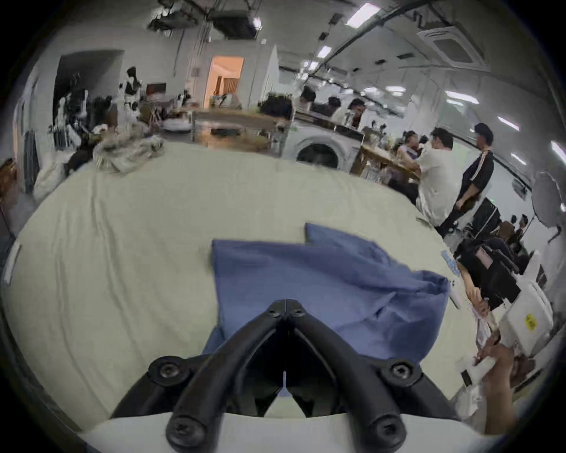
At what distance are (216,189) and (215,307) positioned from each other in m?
0.346

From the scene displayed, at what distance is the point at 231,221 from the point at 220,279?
15.6 centimetres

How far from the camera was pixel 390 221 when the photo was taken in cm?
61.0

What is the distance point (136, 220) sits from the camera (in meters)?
0.292

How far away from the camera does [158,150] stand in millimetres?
544

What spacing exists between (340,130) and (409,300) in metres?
1.197

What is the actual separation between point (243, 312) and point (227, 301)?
31 millimetres

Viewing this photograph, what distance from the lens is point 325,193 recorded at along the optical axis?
0.633 m

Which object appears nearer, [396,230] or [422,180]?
[396,230]

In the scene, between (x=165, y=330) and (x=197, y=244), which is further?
(x=197, y=244)

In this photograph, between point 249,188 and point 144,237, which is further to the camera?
point 249,188

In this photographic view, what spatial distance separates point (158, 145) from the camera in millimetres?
537

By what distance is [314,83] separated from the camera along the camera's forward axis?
4.939 m

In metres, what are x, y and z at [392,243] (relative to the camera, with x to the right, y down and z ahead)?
(0.371, 0.054, 0.492)

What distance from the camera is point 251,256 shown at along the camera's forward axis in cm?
30.6

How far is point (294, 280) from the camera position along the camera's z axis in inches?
11.53

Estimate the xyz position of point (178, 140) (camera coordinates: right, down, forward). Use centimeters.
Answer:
(-191.3, -156.9, 240.5)

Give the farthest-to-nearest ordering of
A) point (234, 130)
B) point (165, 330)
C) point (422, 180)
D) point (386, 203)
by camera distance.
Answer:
point (234, 130) → point (422, 180) → point (386, 203) → point (165, 330)

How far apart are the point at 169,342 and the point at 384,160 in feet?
5.232

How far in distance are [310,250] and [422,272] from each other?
39.0 centimetres

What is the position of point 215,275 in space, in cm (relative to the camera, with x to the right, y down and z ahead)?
(-11.7, 8.3, 26.6)

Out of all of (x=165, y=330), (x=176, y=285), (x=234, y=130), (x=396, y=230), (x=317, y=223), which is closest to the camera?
(x=165, y=330)

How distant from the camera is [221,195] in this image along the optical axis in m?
0.447
